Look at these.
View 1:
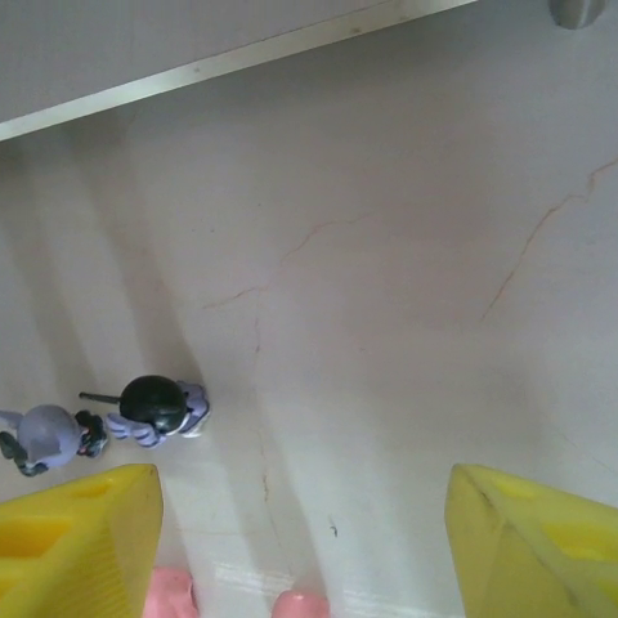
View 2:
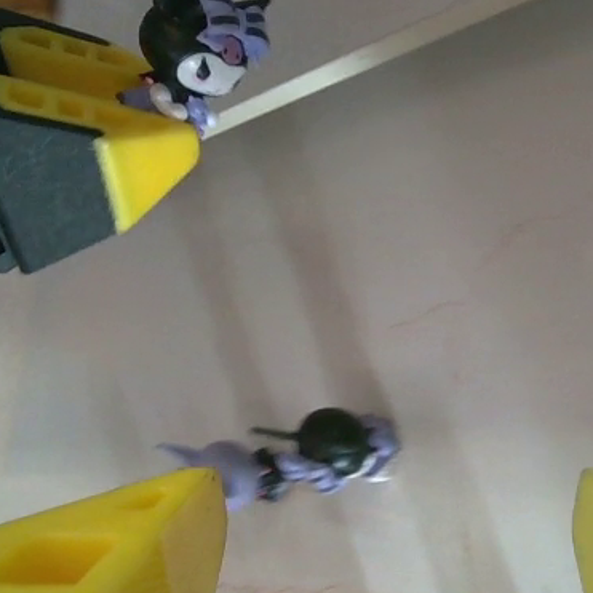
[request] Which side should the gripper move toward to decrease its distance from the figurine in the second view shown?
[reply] left
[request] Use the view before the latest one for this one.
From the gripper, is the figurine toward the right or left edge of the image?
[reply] left
